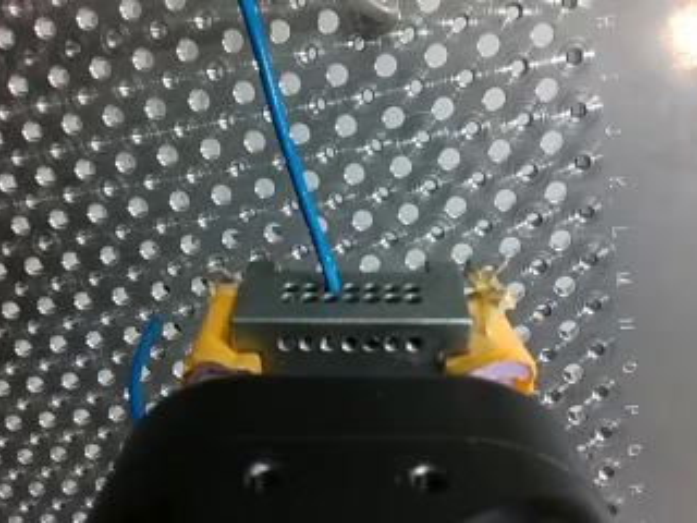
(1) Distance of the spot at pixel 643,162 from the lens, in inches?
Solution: 11.1 inches
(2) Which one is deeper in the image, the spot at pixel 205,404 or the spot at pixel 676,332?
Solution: the spot at pixel 676,332
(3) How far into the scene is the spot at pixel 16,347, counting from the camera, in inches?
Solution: 13.0 inches
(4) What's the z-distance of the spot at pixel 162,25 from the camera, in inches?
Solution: 10.9 inches
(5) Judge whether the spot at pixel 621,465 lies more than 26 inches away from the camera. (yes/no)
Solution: no
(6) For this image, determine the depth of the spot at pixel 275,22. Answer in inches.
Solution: 10.8 inches
